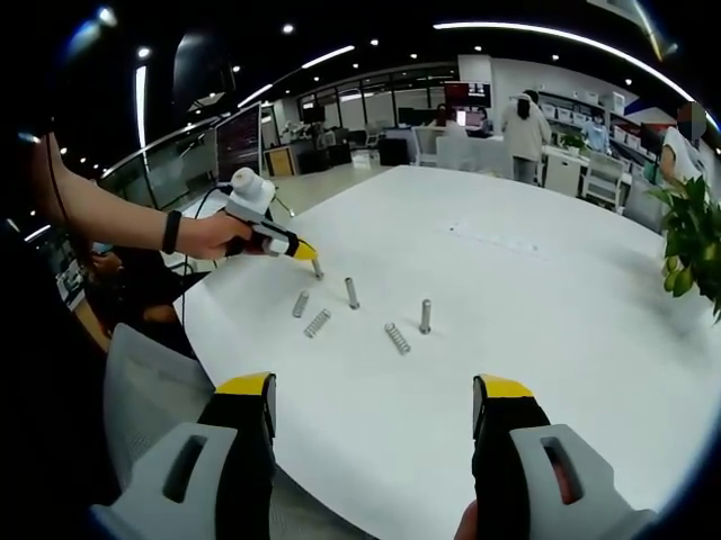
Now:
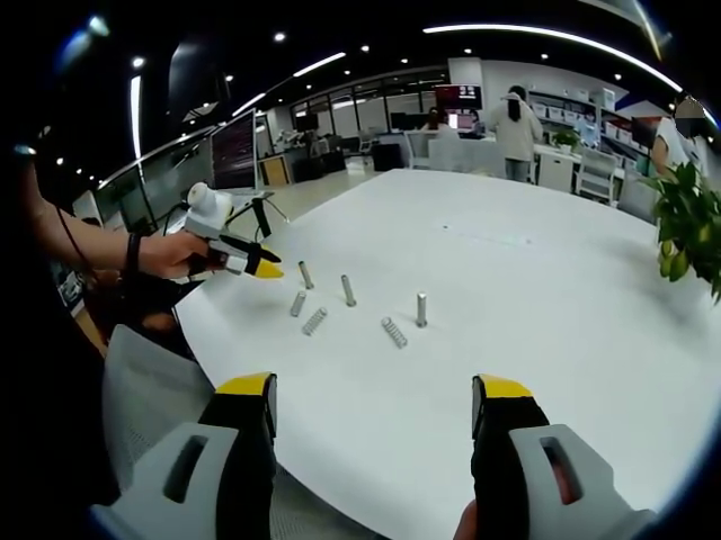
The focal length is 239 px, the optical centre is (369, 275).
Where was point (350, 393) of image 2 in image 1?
[352, 397]
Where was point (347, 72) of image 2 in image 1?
[355, 65]
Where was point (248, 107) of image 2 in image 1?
[254, 98]
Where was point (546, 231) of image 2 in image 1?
[553, 237]
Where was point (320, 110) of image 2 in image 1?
[327, 103]
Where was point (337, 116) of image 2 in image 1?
[344, 109]
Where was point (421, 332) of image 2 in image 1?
[425, 338]
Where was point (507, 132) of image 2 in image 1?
[515, 131]
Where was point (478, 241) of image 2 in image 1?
[484, 245]
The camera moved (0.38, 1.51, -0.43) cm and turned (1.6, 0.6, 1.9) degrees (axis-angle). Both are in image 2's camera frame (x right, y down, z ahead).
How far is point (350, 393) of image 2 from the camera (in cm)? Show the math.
Match in image 1: (352, 397)
Lens distortion: too large to triangulate
Depth ≈ 26.8 cm
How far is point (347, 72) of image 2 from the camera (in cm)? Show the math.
Match in image 1: (355, 65)
Lens distortion: too large to triangulate
Depth ≈ 450.4 cm
